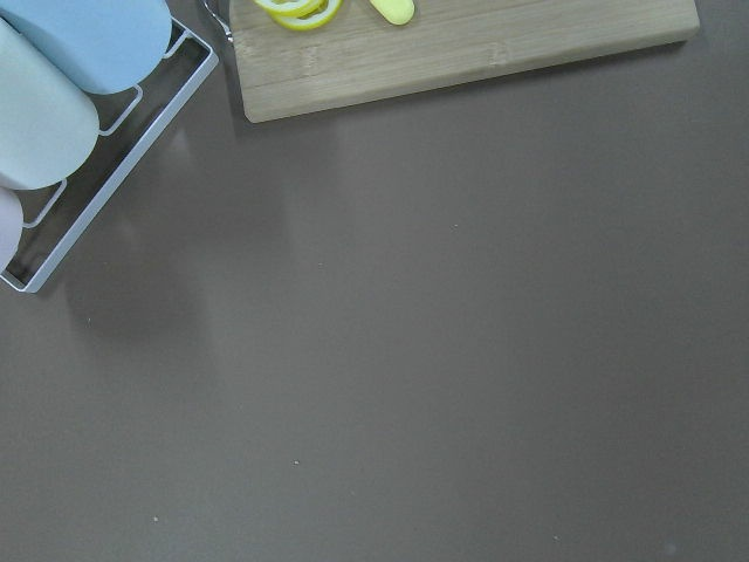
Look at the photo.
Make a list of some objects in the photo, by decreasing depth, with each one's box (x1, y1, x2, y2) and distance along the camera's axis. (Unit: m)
1. grey dish rack: [0, 19, 218, 293], 0.407 m
2. wooden cutting board: [229, 0, 699, 122], 0.389 m
3. white cup: [0, 189, 23, 270], 0.314 m
4. white cup: [0, 19, 99, 190], 0.301 m
5. white cup: [0, 0, 172, 94], 0.299 m

